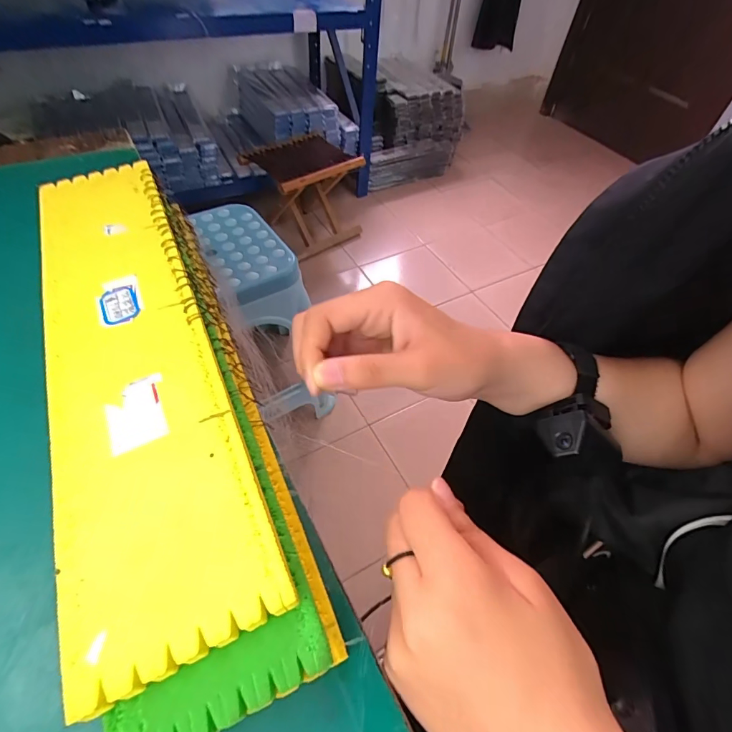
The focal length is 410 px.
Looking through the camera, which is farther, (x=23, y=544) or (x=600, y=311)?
(x=600, y=311)

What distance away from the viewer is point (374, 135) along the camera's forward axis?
186.1 centimetres

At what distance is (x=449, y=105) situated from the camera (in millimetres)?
2006

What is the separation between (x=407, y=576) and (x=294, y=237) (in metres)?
1.547

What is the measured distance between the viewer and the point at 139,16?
1089 mm

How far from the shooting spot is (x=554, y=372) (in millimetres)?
279

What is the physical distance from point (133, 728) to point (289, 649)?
0.185ft

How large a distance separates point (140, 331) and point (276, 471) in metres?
0.108

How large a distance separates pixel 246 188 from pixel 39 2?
72.2cm

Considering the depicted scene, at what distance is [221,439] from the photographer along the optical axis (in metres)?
0.190

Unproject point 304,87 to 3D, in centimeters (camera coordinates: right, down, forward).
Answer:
(-24.7, -111.1, 163.8)

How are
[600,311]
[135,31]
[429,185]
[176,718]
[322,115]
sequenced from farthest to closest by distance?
1. [429,185]
2. [322,115]
3. [135,31]
4. [600,311]
5. [176,718]

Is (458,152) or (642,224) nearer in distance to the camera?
(642,224)

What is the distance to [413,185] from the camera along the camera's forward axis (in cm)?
204.2

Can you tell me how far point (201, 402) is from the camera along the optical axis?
20.2 cm

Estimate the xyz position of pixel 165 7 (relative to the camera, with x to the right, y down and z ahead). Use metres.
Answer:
(-0.535, -0.955, 1.096)

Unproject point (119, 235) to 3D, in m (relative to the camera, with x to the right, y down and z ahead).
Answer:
(-0.166, -0.088, 0.277)

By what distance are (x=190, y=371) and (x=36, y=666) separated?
0.142 m

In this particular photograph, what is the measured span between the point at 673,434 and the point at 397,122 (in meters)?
1.962

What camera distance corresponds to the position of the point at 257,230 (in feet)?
2.838

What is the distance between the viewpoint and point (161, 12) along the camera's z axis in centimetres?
109.7

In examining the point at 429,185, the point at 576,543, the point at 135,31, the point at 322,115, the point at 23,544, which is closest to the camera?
the point at 23,544
